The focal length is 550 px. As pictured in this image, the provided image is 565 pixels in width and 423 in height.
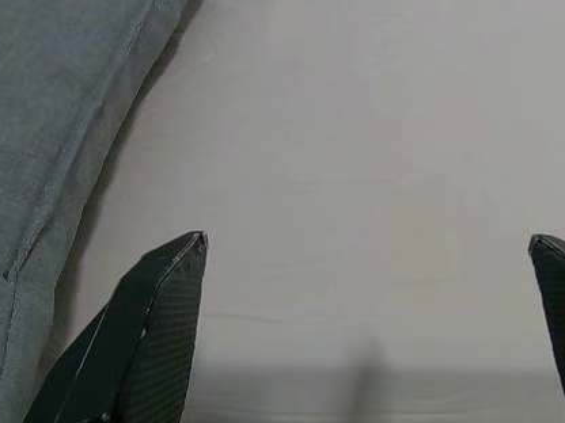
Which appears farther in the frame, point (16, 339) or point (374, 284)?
point (374, 284)

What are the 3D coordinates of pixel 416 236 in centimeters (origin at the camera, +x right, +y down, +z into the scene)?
(6.5, 1.2, 26.4)

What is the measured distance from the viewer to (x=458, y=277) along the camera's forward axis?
0.817ft

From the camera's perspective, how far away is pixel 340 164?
29.9 cm

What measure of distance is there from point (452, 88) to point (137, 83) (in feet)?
0.600

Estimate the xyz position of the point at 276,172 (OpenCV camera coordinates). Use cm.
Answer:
(-0.3, -2.2, 30.6)

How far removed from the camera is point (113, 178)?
32.9 centimetres

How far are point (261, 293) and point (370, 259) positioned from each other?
0.178ft

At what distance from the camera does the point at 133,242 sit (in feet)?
0.978

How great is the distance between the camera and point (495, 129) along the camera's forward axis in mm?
288

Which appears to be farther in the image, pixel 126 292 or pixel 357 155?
pixel 357 155

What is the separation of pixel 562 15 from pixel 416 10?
9.3cm

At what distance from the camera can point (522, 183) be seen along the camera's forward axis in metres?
0.266

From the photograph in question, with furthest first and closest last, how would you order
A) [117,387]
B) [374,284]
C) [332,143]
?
[332,143]
[374,284]
[117,387]

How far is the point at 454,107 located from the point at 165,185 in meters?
0.169

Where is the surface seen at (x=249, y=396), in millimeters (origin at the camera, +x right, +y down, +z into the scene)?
(-14, 83, 255)

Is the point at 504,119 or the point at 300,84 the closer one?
the point at 504,119

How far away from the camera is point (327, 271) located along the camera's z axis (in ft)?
0.872

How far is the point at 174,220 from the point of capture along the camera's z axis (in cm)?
30.1

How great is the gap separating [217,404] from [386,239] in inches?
4.28

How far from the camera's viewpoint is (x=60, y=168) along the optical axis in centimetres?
24.6

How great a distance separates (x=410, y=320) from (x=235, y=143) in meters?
0.146

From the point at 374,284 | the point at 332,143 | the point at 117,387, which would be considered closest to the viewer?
the point at 117,387
